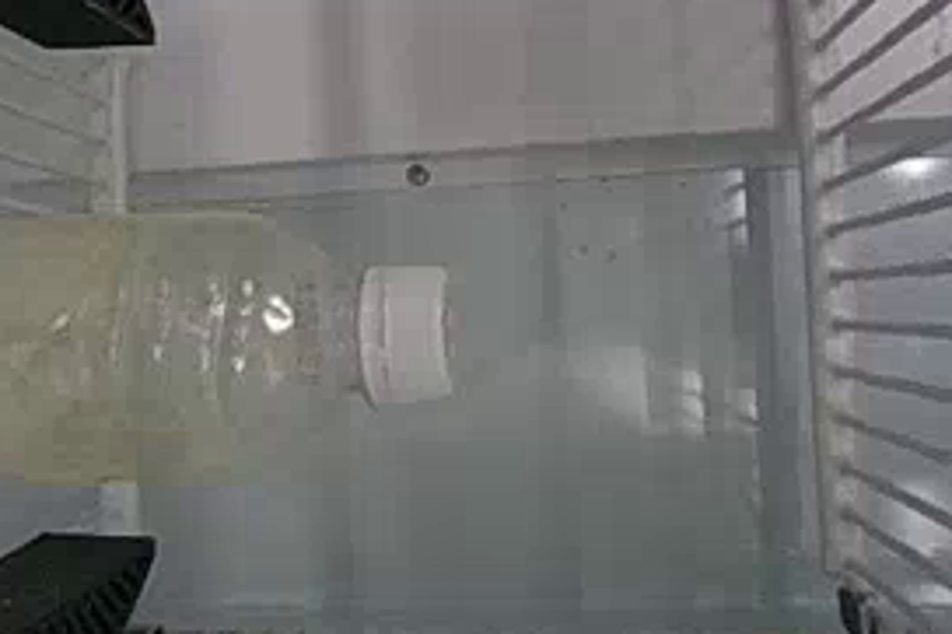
I'd like the real length of the white cap, please. Answer in cm.
2.9

The white cap: how wide? Answer in cm.
1.8

